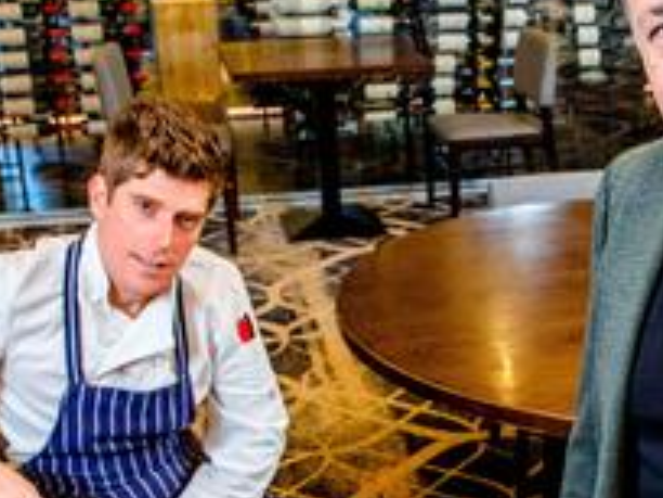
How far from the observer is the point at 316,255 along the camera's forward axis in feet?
18.4

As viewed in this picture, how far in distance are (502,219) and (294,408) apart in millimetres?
1158

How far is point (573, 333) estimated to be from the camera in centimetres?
252

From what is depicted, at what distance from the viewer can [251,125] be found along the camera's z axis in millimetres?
7788

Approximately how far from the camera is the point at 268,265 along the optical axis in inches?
217

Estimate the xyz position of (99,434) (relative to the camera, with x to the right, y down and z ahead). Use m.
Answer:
(-0.40, 0.33, 2.18)

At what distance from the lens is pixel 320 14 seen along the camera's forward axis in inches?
265

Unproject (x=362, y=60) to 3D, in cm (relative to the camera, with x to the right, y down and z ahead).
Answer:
(16, -86, 558)

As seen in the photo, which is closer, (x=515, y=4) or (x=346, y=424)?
(x=346, y=424)

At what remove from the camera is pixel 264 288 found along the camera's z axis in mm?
5224

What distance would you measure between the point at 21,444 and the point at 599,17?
5.53m

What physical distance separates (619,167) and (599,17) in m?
5.92

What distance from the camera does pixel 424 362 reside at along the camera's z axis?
2.42 m

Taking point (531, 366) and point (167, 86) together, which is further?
point (167, 86)

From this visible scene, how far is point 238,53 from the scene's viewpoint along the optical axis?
5.88 meters

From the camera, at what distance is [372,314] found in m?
2.70

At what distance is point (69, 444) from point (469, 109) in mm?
5163

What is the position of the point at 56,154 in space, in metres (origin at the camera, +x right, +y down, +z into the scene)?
(-1.58, -0.55, 7.45)

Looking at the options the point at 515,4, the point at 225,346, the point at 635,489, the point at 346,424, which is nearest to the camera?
the point at 635,489

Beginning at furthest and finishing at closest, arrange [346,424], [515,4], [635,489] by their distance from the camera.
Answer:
[515,4], [346,424], [635,489]

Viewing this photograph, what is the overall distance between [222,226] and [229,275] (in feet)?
12.4

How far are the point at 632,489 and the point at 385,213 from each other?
195 inches
